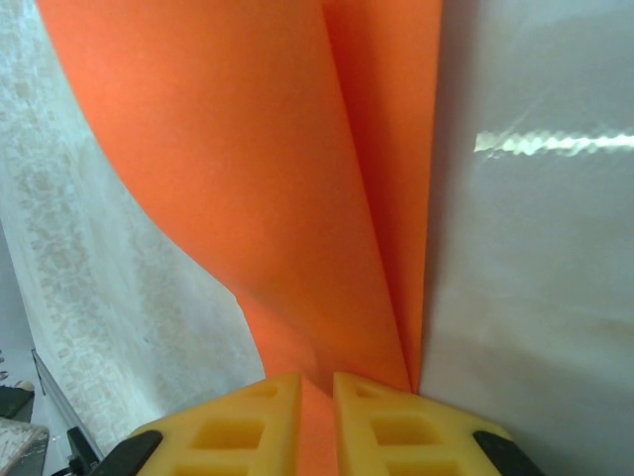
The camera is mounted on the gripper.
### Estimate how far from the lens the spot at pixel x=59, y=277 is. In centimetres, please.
Roughly 29.4 cm.

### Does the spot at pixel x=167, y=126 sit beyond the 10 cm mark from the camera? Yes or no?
No.

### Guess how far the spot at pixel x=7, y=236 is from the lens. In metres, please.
Roughly 0.453 m.

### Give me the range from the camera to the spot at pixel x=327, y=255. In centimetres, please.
Roughly 7.2 cm.

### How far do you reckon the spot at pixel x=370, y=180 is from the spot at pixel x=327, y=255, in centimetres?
Roughly 1.6 cm.

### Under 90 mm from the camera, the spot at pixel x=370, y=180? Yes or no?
Yes.

